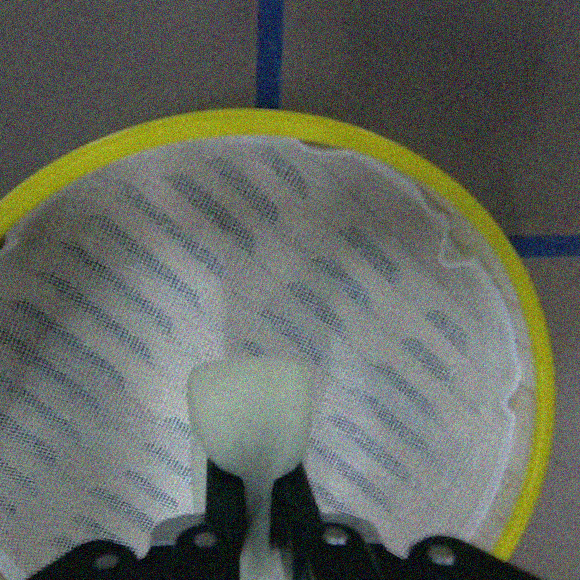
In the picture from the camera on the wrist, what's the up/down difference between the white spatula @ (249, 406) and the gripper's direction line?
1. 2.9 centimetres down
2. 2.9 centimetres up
2
